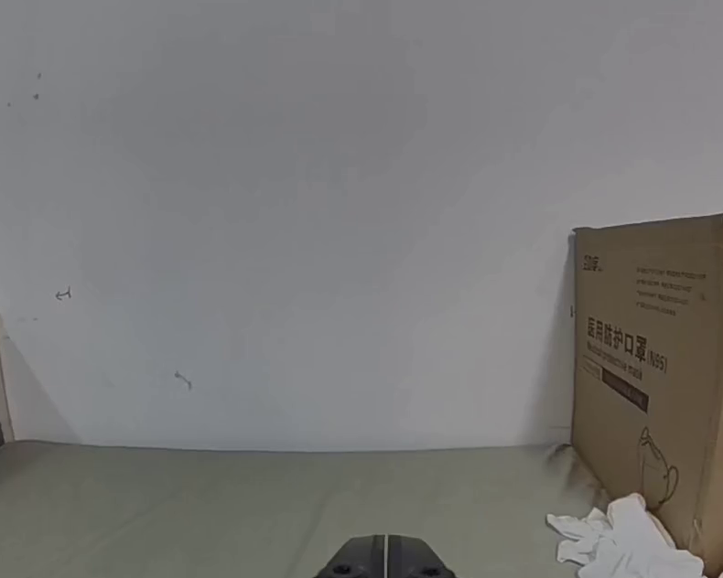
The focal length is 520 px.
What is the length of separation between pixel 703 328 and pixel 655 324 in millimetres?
146

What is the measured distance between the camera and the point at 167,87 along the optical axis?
1169mm

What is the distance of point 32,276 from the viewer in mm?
1228

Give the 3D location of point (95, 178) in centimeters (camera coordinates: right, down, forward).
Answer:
(-67.1, -28.7, 119.7)

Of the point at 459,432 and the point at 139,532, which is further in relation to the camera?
the point at 459,432

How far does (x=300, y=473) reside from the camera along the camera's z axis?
1036 millimetres

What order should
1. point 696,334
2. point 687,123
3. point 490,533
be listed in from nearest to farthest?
point 696,334, point 490,533, point 687,123

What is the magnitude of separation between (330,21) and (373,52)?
13.2 centimetres

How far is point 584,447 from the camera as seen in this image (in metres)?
1.022

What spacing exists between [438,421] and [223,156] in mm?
793

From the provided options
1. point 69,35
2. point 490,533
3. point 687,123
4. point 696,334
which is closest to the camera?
point 696,334

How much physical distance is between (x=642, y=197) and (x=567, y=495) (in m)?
0.704

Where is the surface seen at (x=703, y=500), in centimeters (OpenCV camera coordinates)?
(43.5, 26.3, 53.0)

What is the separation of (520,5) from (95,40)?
1.073m

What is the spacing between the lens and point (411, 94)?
1.124 metres

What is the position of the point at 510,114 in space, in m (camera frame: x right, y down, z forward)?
(0.331, -0.399, 1.109)

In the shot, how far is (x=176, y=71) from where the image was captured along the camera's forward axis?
3.819 feet

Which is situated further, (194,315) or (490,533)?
(194,315)

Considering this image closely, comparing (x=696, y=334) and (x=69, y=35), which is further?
(x=69, y=35)

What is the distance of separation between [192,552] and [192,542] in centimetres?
2.9

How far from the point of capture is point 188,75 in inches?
45.78

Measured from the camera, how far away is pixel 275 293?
117.8 centimetres

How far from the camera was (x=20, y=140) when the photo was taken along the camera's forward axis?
47.55 inches
